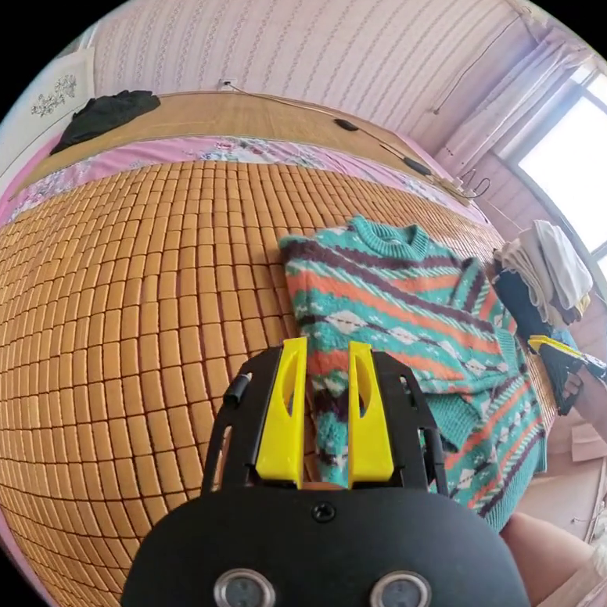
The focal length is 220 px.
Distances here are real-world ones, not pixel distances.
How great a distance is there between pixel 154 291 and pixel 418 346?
1.273ft

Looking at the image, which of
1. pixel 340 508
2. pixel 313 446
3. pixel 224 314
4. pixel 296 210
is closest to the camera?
pixel 340 508

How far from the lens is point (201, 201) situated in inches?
15.36

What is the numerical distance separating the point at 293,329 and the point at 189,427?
17.9cm

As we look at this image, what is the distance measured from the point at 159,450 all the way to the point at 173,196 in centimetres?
43.0

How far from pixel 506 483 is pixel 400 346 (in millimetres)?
337

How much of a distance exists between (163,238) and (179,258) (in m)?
0.058

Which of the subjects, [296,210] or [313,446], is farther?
[296,210]

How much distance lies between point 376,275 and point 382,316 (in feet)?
0.278

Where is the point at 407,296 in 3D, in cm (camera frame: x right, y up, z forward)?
(18.2, 1.7, 35.9)

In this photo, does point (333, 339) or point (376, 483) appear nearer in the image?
point (376, 483)

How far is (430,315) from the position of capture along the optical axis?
34.8 cm

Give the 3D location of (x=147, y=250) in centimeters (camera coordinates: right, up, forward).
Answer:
(-24.8, 9.1, 30.3)

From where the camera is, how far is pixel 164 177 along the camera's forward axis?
408mm

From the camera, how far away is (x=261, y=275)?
1.092 ft

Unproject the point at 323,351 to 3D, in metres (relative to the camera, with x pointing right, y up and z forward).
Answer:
(0.022, -0.054, 0.243)

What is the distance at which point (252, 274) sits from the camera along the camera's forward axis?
332 millimetres

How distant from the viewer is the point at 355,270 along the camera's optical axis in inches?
13.54

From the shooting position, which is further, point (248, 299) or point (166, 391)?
point (248, 299)

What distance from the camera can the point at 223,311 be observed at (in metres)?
0.285

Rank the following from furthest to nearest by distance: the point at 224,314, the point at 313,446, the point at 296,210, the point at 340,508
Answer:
1. the point at 296,210
2. the point at 224,314
3. the point at 313,446
4. the point at 340,508

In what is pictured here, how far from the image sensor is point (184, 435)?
0.633ft

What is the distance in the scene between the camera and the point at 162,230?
1.079 ft
